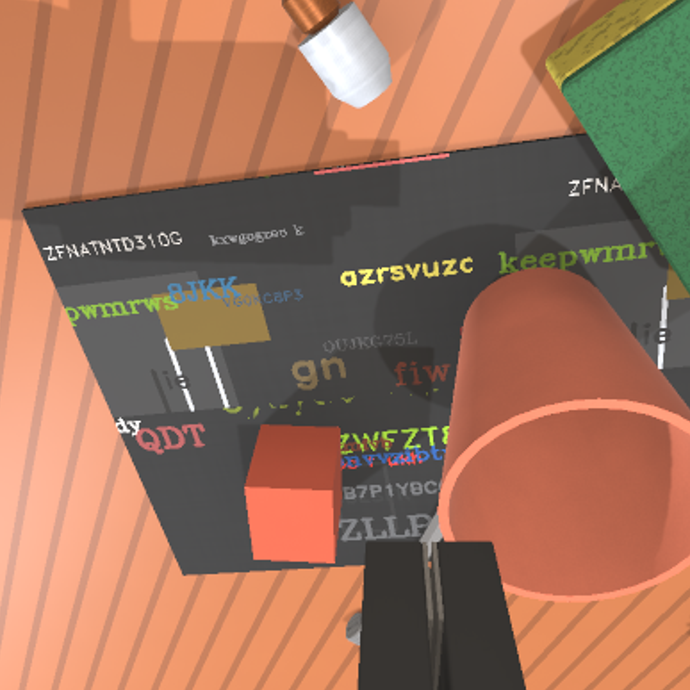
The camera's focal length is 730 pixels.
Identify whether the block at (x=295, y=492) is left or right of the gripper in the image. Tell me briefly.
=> Measured against the claw, the block at (x=295, y=492) lies left.
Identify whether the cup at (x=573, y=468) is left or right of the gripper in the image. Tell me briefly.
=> Measured against the claw, the cup at (x=573, y=468) lies right.
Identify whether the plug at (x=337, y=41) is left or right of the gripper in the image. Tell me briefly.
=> Measured against the claw, the plug at (x=337, y=41) lies left.
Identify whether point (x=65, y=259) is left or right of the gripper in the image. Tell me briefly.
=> Measured against the claw, point (x=65, y=259) lies left.
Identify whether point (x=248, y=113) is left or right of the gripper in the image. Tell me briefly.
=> Measured against the claw, point (x=248, y=113) lies left.
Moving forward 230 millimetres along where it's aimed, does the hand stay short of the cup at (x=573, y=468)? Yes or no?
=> no
